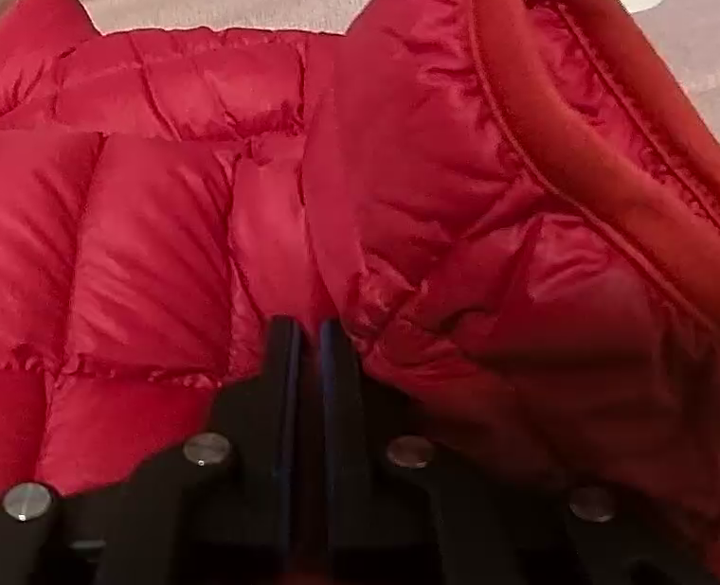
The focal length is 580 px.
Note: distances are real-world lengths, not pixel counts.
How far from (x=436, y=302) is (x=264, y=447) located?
36 millimetres

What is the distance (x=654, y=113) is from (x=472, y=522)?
72 millimetres

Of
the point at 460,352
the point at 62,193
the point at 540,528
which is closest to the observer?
the point at 540,528

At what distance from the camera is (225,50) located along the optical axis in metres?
0.163

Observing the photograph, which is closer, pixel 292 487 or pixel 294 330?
pixel 292 487

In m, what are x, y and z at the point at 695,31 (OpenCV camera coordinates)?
(0.130, -0.092, 0.177)

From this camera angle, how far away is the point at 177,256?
0.409ft

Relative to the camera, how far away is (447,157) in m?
0.088

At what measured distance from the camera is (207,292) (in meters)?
0.125

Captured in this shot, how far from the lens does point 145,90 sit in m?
0.158

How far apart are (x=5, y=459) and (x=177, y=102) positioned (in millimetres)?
108

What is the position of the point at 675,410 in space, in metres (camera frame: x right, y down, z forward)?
(0.049, 0.020, 0.080)

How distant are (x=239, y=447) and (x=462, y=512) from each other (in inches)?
1.33

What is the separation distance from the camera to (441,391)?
0.096 m

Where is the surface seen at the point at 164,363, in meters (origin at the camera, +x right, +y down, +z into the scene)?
(-0.040, 0.015, 0.115)

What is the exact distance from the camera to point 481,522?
0.068 m

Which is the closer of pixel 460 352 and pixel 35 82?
pixel 460 352

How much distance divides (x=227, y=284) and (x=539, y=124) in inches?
3.05

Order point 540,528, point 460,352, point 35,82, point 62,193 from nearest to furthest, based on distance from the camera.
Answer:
point 540,528
point 460,352
point 62,193
point 35,82

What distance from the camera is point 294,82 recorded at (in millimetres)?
156

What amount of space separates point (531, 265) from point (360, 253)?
0.033m

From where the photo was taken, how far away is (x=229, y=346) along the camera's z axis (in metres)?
0.124

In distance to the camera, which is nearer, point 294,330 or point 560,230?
point 560,230
